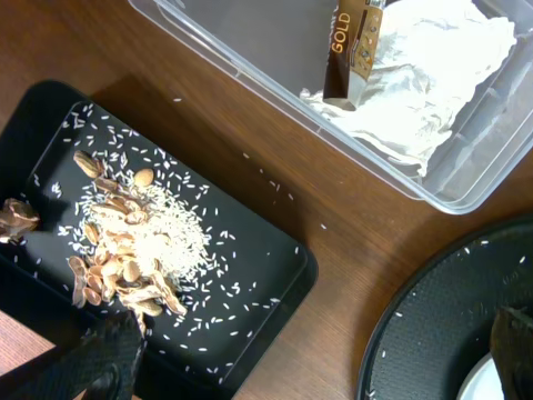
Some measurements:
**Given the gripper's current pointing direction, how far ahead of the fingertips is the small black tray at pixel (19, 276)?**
The small black tray at pixel (19, 276): 192 mm.

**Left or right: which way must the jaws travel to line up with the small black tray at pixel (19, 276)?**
For the small black tray at pixel (19, 276), it's left.

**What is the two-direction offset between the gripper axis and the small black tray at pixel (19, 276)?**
Aligning the claw with the small black tray at pixel (19, 276) in the end effector's frame takes 276 mm left and 134 mm down.

